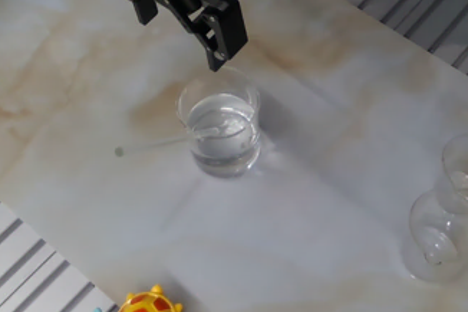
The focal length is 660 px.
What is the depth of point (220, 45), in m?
0.571
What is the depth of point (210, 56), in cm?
60.8
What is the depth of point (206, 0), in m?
0.547
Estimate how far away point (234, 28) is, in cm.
56.5
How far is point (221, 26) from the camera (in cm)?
54.9
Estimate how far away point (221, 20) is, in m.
0.545
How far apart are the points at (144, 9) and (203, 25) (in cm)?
9.5
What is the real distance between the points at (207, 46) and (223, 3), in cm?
6.1
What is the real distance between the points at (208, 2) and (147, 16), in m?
0.133
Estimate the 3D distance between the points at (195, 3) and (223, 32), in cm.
3.3
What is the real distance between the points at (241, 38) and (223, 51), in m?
0.021
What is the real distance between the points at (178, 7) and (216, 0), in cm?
3.9
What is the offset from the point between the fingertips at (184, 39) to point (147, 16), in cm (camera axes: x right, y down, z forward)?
-3.8, -2.3, 0.5
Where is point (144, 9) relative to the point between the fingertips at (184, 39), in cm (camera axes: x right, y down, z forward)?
-3.8, -2.9, -0.6
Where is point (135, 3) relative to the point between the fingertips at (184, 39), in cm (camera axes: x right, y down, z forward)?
-4.3, -3.2, -1.9
